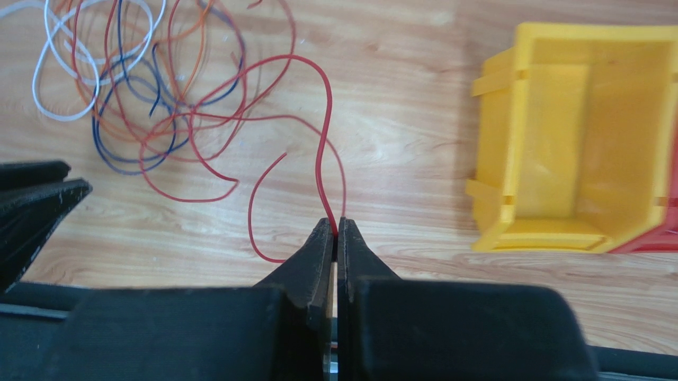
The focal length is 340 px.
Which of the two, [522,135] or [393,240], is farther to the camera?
[393,240]

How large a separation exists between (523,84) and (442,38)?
100 mm

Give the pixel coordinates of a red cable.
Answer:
(319, 168)

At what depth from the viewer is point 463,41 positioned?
306mm

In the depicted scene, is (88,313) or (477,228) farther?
(477,228)

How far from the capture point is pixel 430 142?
318 mm

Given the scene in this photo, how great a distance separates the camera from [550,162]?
0.320 m

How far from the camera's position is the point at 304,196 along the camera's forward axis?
1.060ft

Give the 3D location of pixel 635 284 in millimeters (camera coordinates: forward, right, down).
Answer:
(341, 304, 96)

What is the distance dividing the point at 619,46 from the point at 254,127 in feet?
0.964

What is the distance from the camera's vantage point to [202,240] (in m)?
0.328

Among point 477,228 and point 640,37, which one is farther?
point 477,228

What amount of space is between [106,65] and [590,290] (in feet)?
1.676

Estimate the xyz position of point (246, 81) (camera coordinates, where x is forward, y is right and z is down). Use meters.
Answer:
(0.308, -0.079, -0.098)

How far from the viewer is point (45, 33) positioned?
299 millimetres

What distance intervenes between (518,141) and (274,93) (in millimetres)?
204

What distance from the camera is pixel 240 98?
1.016ft

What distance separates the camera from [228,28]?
301 millimetres
